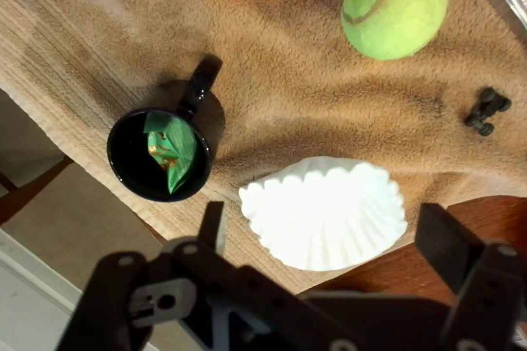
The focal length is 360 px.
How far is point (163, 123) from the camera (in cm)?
28.9
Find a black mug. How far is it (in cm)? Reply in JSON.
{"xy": [183, 99], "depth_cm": 27.4}
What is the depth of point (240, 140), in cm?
36.9
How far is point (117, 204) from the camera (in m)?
1.387
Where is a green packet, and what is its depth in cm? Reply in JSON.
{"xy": [172, 143], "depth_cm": 30.1}
